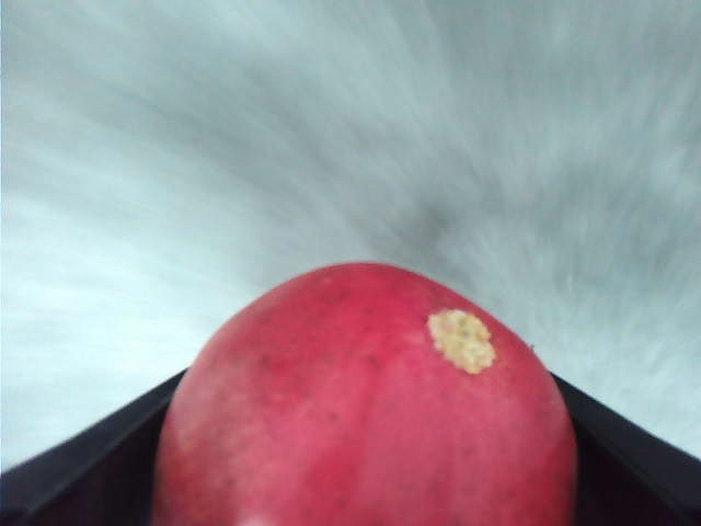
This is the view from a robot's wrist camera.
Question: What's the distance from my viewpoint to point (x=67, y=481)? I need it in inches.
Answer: 2.9 in

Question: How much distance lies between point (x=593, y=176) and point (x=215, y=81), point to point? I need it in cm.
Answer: 9.9 cm

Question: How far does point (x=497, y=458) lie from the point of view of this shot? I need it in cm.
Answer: 6.9 cm

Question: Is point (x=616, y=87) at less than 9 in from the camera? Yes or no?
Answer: yes

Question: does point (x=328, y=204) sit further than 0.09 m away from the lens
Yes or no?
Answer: yes

